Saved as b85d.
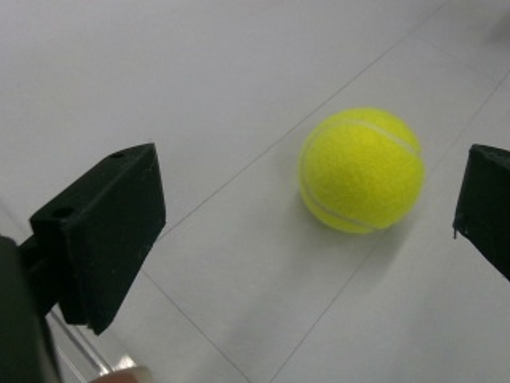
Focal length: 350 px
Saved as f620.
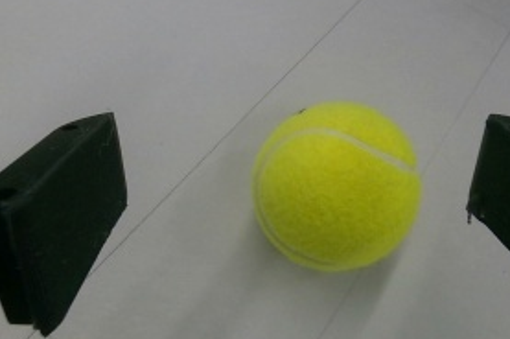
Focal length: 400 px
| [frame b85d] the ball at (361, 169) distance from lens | 0.159 m. |
